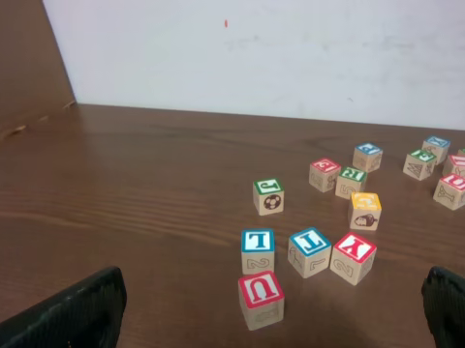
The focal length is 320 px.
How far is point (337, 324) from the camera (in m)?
0.259
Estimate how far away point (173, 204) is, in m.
0.389
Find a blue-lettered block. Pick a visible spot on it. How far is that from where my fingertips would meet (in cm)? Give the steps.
Where the fingertips would meet: at (268, 285), depth ≈ 9.5 cm
Blue-lettered block: at (257, 238), depth ≈ 29.9 cm
Ahead = object depth − fingertip depth = 29.9 − 9.5 = 20.4 cm
Right of the fingertips ≈ -1.3 cm
Down from the fingertips ≈ 2.7 cm
Straight-line distance = √(ahead² + right² + down²) = √(20.4² + (-1.3)² + 2.7²) = 20.6 cm
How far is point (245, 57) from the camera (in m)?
0.577
